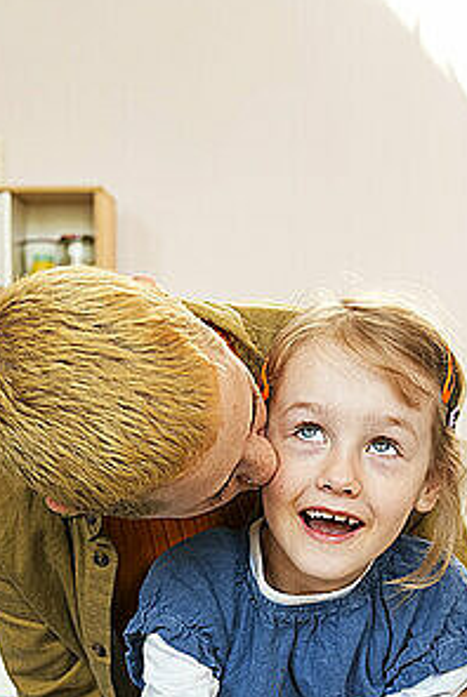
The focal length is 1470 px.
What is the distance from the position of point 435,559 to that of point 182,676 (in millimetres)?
297

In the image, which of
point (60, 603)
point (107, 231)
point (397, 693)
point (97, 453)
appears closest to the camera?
point (97, 453)

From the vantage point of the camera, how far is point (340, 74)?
4.30 metres

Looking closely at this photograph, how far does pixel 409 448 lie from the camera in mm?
1416

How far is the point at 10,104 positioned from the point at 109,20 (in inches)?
14.6

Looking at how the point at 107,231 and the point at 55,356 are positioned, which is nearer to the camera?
the point at 55,356

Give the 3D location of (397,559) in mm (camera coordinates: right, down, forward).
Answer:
(168, 216, 1498)

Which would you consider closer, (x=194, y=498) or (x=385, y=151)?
(x=194, y=498)

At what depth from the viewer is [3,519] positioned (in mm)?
1657

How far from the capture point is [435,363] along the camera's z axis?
145 cm

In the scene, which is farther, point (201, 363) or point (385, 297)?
point (385, 297)

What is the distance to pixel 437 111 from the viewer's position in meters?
4.28

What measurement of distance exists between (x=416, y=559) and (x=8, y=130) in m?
3.05

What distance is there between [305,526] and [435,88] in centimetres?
309

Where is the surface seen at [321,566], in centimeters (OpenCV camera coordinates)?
(8, 20, 135)

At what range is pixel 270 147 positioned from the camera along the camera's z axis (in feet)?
14.1

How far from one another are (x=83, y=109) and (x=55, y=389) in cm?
320

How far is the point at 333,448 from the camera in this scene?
139 cm

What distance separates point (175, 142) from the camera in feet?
14.1

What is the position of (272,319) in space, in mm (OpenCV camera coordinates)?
(46, -34, 1734)

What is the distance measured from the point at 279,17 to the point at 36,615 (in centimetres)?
288

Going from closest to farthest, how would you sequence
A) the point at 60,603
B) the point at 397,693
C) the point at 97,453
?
the point at 97,453
the point at 397,693
the point at 60,603

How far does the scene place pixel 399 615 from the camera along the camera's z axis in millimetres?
1429
